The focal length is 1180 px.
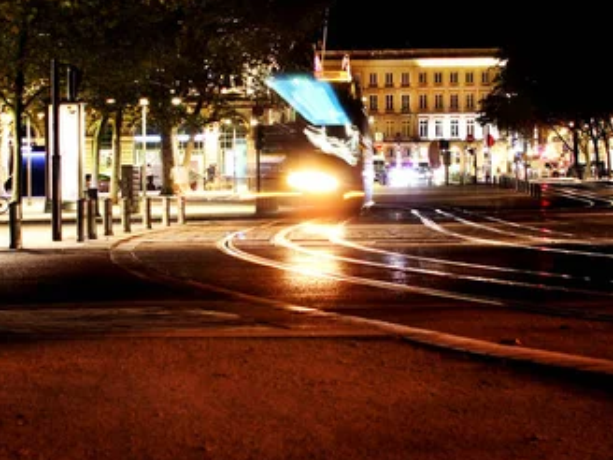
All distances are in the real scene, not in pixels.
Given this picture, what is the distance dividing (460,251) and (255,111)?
131ft

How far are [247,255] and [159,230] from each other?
10062 millimetres

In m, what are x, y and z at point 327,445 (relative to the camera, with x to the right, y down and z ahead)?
(0.11, 1.10, 6.03)

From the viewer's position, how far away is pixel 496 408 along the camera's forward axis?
6.92 metres

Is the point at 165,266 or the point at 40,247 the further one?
the point at 40,247

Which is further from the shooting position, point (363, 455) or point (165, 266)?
point (165, 266)

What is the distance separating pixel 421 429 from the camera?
6.40m

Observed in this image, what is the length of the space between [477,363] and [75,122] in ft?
73.1

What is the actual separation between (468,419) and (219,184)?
72.9m

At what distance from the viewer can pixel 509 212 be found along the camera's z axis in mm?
39221

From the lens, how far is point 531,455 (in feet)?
19.1

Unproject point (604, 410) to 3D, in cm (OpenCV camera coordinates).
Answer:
(174, 105, 688)

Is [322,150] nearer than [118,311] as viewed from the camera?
No

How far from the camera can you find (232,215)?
39088mm

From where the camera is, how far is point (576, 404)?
703 cm

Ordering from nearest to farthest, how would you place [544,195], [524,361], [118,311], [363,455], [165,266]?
[363,455] < [524,361] < [118,311] < [165,266] < [544,195]

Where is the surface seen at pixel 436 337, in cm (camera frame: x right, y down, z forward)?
(105, 87, 957)

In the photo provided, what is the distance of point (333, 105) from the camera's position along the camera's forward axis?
4316 cm

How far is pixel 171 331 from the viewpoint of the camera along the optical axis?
10288mm

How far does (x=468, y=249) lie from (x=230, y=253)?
4323 millimetres

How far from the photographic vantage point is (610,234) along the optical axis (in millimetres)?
26015

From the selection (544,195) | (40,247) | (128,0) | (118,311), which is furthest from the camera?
(544,195)

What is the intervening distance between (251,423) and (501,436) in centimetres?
138
